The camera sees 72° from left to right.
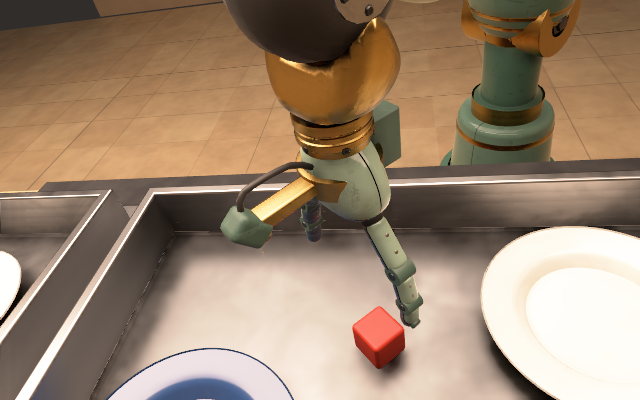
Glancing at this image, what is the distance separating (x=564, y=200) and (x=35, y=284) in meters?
0.442

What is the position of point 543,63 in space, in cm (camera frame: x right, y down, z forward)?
(124.4, -76.0, 246.1)

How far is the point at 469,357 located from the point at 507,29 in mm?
529

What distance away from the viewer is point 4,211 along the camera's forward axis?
1.573 feet

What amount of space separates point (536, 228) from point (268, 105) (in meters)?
2.332

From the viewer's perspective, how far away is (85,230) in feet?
1.342

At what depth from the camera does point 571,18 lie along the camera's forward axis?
66.2 cm

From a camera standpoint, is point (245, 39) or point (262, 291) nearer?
point (262, 291)

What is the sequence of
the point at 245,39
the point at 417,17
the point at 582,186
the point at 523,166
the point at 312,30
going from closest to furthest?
the point at 312,30, the point at 582,186, the point at 523,166, the point at 417,17, the point at 245,39

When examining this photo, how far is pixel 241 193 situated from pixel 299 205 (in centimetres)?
3.1

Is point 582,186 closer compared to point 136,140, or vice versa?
point 582,186

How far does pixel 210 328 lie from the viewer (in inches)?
14.52

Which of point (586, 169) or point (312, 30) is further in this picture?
point (586, 169)

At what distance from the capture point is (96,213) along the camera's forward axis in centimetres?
42.4

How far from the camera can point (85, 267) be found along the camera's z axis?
0.408 m

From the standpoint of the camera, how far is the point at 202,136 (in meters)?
2.450

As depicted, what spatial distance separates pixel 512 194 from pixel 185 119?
249.9 centimetres

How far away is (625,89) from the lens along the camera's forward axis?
7.056 ft

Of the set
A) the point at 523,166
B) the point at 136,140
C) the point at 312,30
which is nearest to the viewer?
the point at 312,30

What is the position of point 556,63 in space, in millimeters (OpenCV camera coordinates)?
(1304, -753, 2439)

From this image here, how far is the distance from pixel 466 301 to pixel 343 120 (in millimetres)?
233

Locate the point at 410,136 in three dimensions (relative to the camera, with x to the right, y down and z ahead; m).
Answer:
(0.438, -0.307, 2.139)

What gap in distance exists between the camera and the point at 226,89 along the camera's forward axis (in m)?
2.847
